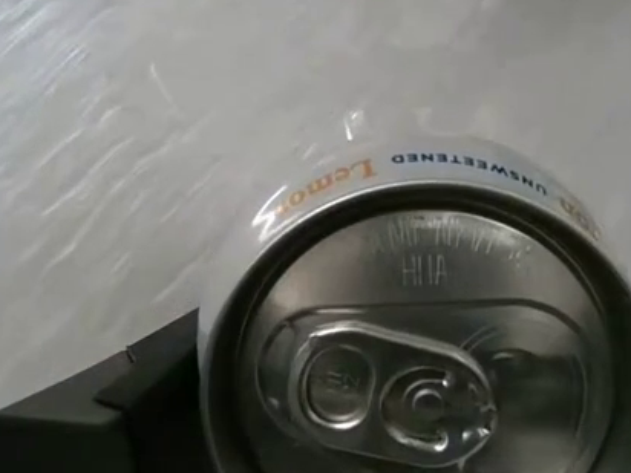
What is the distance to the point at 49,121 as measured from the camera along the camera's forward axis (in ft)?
0.57

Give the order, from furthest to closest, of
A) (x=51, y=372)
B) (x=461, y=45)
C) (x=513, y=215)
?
(x=461, y=45), (x=51, y=372), (x=513, y=215)

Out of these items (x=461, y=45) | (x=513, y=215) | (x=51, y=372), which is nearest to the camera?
(x=513, y=215)

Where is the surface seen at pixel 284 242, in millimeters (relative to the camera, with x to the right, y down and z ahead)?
(-4, 1, 71)

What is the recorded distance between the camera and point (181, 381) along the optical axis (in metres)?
0.07

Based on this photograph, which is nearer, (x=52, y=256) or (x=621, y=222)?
(x=52, y=256)

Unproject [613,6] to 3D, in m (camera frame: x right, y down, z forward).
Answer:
(0.137, -0.106, 0.211)

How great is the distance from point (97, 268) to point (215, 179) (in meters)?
0.05

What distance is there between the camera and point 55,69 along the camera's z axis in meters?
0.17

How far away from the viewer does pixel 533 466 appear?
73mm

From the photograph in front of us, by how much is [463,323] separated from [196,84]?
0.14 meters

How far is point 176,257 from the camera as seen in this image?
0.18 m

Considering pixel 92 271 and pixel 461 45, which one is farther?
pixel 461 45

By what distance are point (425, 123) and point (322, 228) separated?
139 millimetres

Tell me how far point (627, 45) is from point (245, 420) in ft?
0.77

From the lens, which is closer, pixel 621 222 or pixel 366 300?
pixel 366 300

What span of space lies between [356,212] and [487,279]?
2.1 centimetres

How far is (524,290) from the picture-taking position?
0.225ft

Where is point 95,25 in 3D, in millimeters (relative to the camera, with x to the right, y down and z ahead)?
(-76, -73, 177)

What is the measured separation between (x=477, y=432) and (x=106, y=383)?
52 millimetres

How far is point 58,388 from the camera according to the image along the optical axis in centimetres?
6.9

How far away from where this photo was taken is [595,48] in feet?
0.69

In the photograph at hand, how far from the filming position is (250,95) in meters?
0.18
